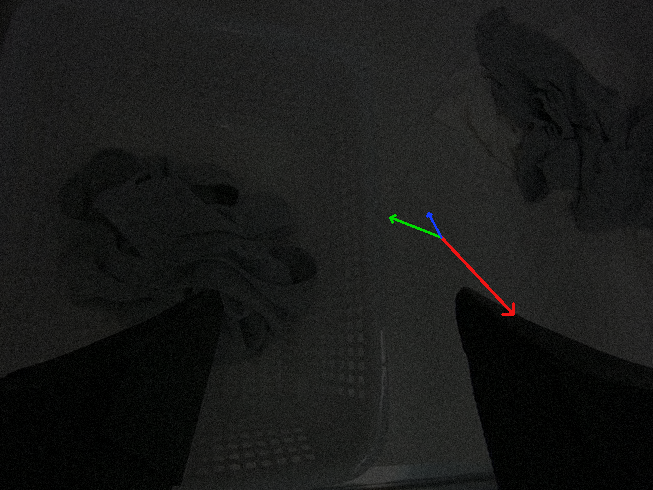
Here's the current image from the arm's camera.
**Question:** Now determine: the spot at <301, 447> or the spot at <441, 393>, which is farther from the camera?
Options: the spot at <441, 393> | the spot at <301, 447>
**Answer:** the spot at <441, 393>

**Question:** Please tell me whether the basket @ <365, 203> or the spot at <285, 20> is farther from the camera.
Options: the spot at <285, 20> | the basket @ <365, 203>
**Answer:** the spot at <285, 20>

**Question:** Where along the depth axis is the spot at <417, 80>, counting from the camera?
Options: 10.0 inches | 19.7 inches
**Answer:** 19.7 inches

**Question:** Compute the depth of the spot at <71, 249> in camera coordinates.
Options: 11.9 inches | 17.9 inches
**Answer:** 11.9 inches

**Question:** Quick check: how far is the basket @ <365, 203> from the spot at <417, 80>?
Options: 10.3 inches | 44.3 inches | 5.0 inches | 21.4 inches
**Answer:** 10.3 inches

